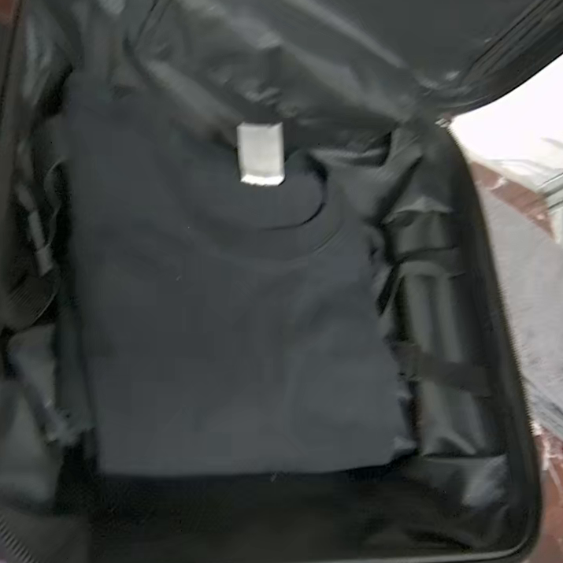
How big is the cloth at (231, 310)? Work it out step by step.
True size ≈ 20.6 cm
Edges: (231, 150), (233, 473)
Size in pixels = sqrt((233 - 231)^2 + (473 - 150)^2) = 323 px
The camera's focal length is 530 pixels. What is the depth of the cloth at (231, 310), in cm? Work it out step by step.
Distance from the camera = focal length * true size / size in pixels = 530 * 20.6 / 323 = 33.8 cm
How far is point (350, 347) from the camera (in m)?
0.376
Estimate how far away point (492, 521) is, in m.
0.362
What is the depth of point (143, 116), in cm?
33.9
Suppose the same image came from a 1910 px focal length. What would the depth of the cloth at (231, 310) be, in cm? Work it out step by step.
Distance from the camera = focal length * true size / size in pixels = 1910 * 20.6 / 323 = 121.8 cm
